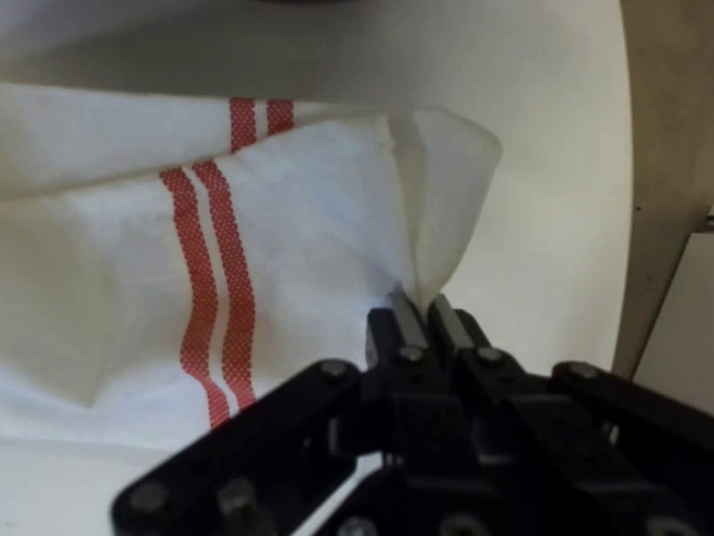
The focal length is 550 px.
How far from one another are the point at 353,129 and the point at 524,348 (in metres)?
0.218

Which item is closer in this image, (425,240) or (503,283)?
(425,240)

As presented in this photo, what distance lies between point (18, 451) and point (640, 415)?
240 mm

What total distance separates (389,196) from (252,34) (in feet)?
0.414

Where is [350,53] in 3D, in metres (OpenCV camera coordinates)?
(-0.003, -0.105, 0.268)

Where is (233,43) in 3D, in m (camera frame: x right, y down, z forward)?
(-0.056, -0.102, 0.244)

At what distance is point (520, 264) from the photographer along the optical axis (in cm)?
33.1

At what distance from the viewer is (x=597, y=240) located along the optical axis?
354 millimetres

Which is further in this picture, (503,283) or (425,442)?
(503,283)

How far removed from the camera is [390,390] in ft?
0.380

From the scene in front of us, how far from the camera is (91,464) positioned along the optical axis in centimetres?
24.2

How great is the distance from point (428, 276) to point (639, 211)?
57.11 inches

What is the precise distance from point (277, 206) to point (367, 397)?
8.3 cm

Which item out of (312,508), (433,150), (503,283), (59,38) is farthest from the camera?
(503,283)

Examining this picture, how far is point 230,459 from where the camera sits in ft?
0.298

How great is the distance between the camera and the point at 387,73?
0.278 meters

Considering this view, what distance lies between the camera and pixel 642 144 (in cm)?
141.6

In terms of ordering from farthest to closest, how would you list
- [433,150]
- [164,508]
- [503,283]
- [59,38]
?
[503,283]
[59,38]
[433,150]
[164,508]

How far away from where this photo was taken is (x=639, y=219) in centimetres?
144.8

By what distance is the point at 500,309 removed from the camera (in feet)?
1.078

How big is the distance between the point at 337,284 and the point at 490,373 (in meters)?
0.072

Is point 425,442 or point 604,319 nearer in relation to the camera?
point 425,442

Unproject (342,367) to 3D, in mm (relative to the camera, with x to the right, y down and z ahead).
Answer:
(-3, 22, 120)
